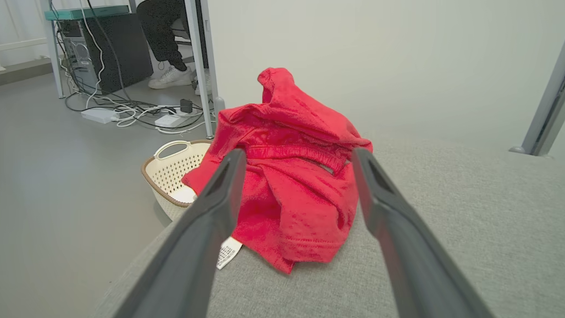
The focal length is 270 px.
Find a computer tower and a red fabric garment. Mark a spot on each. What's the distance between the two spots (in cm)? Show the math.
Computer tower: at (121, 27), depth: about 178.6 cm
Red fabric garment: at (297, 138), depth: about 30.8 cm
Offset across the image: about 143.9 cm
Depth offset = 178.6 - 30.8 = 147.8 cm
Distance = sqrt(offset across the image^2 + depth offset^2) = sqrt(143.9^2 + 147.8^2) = 206.3 cm
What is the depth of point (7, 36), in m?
1.769
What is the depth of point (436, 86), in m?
0.741
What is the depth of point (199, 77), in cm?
116.9
